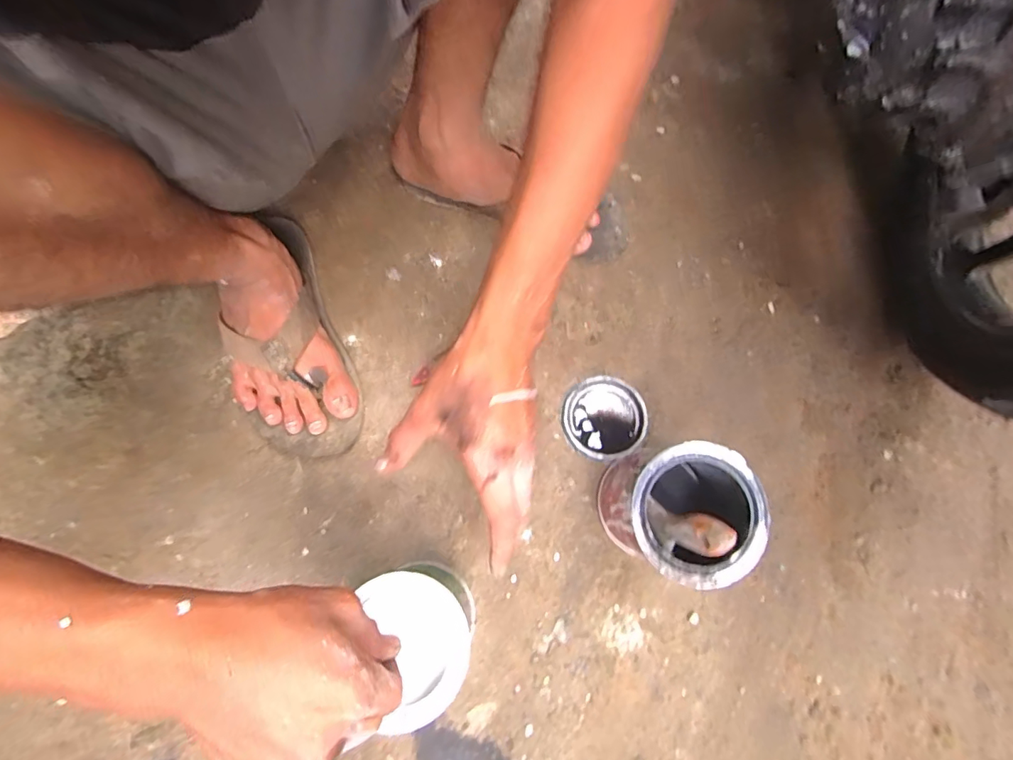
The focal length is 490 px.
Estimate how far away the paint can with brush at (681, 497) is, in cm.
40.2
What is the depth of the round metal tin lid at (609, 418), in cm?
51.5
